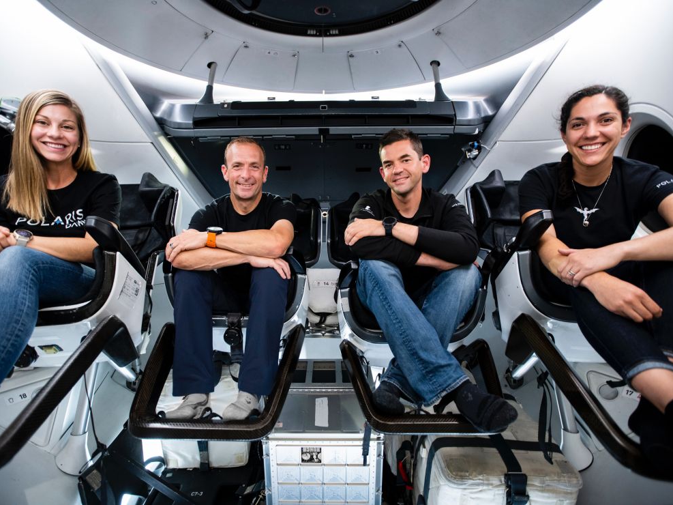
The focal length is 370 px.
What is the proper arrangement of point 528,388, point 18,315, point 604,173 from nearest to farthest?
1. point 18,315
2. point 604,173
3. point 528,388

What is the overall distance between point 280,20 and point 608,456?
3.03 metres

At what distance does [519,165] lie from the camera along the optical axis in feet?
10.1

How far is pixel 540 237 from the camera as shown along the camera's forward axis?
1551 mm

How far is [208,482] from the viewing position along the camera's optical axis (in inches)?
75.7

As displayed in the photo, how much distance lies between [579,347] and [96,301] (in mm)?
2006

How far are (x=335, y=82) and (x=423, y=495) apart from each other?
9.82 ft

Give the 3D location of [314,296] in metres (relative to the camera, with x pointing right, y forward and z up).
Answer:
(-0.15, 2.45, -0.29)

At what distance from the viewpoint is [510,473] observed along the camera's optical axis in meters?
1.51

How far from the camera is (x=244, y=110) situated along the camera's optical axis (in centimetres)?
285

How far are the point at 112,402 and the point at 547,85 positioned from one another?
372cm

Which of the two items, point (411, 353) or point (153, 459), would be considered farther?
point (153, 459)

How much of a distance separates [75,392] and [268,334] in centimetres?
120

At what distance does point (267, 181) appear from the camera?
358cm

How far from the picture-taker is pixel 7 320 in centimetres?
118

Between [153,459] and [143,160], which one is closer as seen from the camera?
[153,459]

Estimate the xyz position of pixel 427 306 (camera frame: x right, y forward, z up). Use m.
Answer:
(0.40, 1.61, -0.23)

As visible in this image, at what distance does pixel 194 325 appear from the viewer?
1550 mm

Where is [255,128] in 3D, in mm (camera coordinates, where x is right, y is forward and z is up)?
(-646, 2875, 978)

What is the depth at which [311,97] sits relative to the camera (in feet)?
11.1

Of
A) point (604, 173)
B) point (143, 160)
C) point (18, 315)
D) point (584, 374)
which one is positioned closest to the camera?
point (18, 315)

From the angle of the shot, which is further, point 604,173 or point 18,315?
point 604,173

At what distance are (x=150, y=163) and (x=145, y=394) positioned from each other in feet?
6.83
